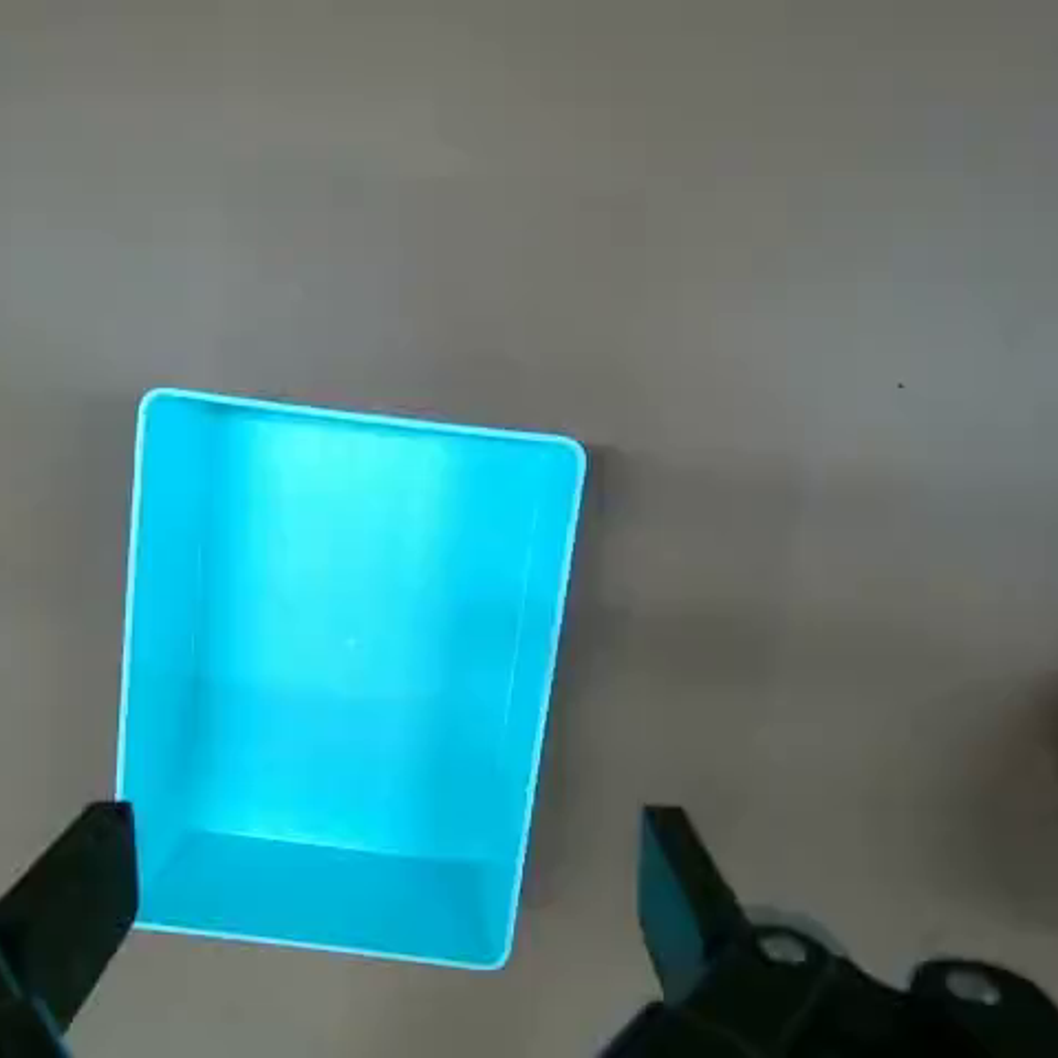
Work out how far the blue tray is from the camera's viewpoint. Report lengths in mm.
573
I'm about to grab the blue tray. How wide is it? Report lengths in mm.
242
